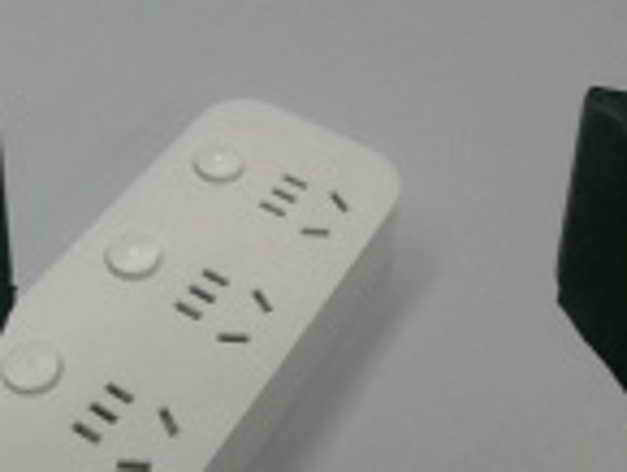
The distance from the camera to the surface at <244, 28> exceeds that to the surface at <598, 396> by 97 mm.
Subtracting the depth of the surface at <330, 422> from that of the surface at <495, 84> gives 97 mm.
Comparing the surface at <205, 28> and the strip seen at <179, 370>, the smaller distance from the camera belongs to the strip seen at <179, 370>.
Looking through the camera, the surface at <170, 179> is about 272 mm away.
The surface at <62, 305> appears at a camera distance of 242 mm.
